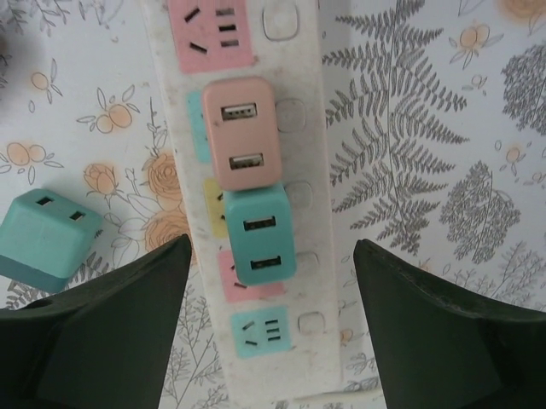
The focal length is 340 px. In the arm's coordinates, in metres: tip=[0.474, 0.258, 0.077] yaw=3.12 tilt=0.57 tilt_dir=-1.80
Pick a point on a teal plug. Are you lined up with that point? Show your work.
Teal plug: at (258, 213)
Spot straight below the gripper: (270, 246)
Offset right in the image ≈ -0.006 m
Offset up in the image ≈ 0.020 m
Image right, in the arm's axes = (cos(yaw), sin(yaw)) = (cos(3.12), sin(3.12)) = (-1.000, 0.022)
Image up, in the arm's axes = (-sin(yaw), cos(yaw)) = (-0.022, -1.000)
Move = offset right × image right + offset up × image up = -0.006 × (-1.000, 0.022) + 0.020 × (-0.022, -1.000) = (0.006, -0.020) m
Target = tip + move = (0.474, 0.258) + (0.006, -0.020) = (0.480, 0.238) m
Length of the move = √(0.006² + (-0.020)²) = 0.021 m
Lined up (within 0.02 m)? 0.021 ≥ 0.02, so no
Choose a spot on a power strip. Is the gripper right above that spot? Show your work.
Power strip: at (275, 328)
Spot straight below the gripper: (270, 246)
Offset right in the image ≈ 0.008 m
Offset up in the image ≈ -0.073 m
Image right, in the arm's axes = (cos(yaw), sin(yaw)) = (cos(3.12), sin(3.12)) = (-1.000, 0.022)
Image up, in the arm's axes = (-sin(yaw), cos(yaw)) = (-0.022, -1.000)
Move = offset right × image right + offset up × image up = 0.008 × (-1.000, 0.022) + (-0.073) × (-0.022, -1.000) = (-0.006, 0.073) m
Target = tip + move = (0.474, 0.258) + (-0.006, 0.073) = (0.468, 0.331) m
Length of the move = √((-0.006)² + 0.073²) = 0.073 m
Lined up (within 0.02 m)? 0.073 ≥ 0.02, so no
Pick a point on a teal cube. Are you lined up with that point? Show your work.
Teal cube: at (48, 232)
Spot straight below the gripper: (270, 246)
Offset right in the image ≈ -0.114 m
Offset up in the image ≈ -0.005 m, after correcting for the viewing angle (in raw pixels, the point is above the landing spot)
Image right, in the arm's axes = (cos(yaw), sin(yaw)) = (cos(3.12), sin(3.12)) = (-1.000, 0.022)
Image up, in the arm's axes = (-sin(yaw), cos(yaw)) = (-0.022, -1.000)
Move = offset right × image right + offset up × image up = -0.114 × (-1.000, 0.022) + (-0.005) × (-0.022, -1.000) = (0.114, 0.002) m
Target = tip + move = (0.474, 0.258) + (0.114, 0.002) = (0.588, 0.260) m
Length of the move = √(0.114² + 0.002²) = 0.114 m
Lined up (within 0.02 m)? 0.114 ≥ 0.02, so no
